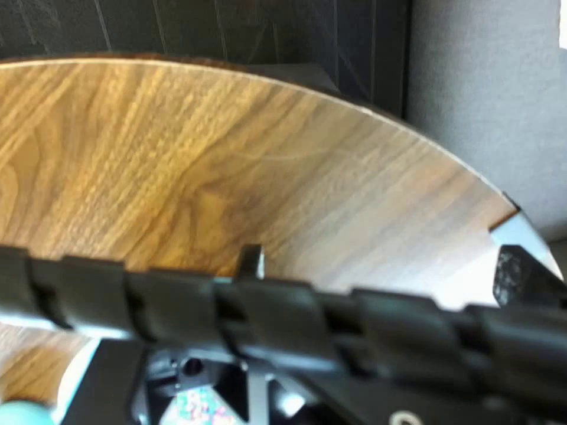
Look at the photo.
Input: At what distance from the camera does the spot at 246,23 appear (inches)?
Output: I'd estimate 42.6 inches.
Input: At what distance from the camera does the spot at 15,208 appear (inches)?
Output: I'd estimate 10.4 inches.
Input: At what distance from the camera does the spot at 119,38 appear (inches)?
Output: I'd estimate 42.7 inches.
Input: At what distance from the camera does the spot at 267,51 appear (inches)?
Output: I'd estimate 44.2 inches.
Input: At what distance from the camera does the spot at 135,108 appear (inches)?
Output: I'd estimate 9.4 inches.
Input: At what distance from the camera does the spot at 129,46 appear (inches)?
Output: I'd estimate 43.2 inches.
